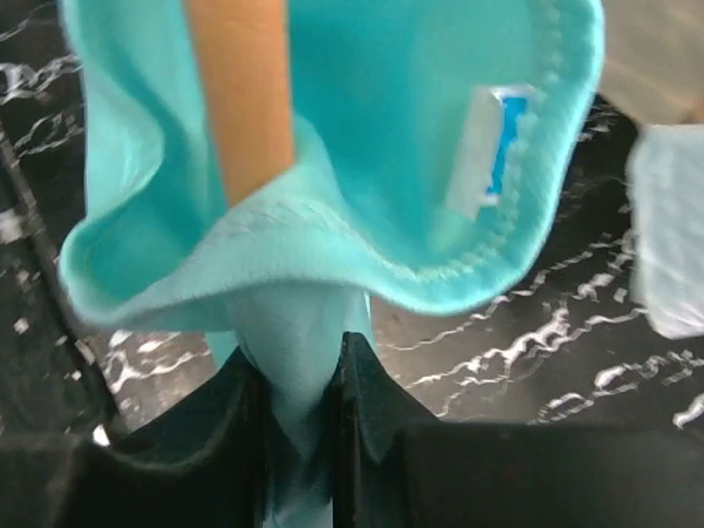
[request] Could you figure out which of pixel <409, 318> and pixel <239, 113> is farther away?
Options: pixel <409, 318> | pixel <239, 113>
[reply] pixel <409, 318>
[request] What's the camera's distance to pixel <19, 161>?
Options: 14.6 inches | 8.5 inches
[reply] 14.6 inches
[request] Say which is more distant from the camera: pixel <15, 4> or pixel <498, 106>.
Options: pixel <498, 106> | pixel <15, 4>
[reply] pixel <15, 4>
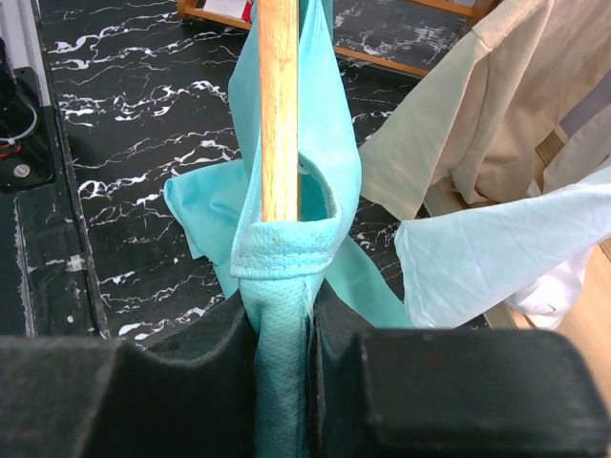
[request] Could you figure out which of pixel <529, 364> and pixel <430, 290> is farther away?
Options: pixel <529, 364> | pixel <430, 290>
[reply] pixel <430, 290>
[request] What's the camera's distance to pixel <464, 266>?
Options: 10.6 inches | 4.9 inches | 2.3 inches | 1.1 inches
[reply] 10.6 inches
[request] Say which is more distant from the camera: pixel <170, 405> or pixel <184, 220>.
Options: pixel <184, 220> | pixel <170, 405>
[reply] pixel <184, 220>
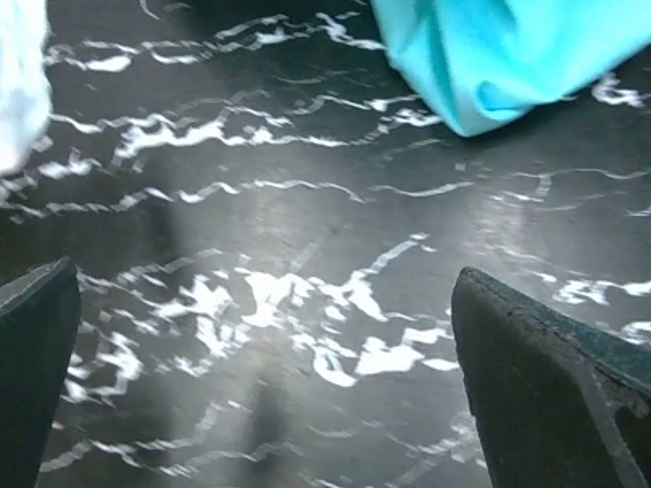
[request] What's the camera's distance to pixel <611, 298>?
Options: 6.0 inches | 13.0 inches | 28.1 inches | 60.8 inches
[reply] 13.0 inches
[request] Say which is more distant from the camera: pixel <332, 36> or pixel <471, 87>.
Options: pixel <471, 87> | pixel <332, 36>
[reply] pixel <332, 36>
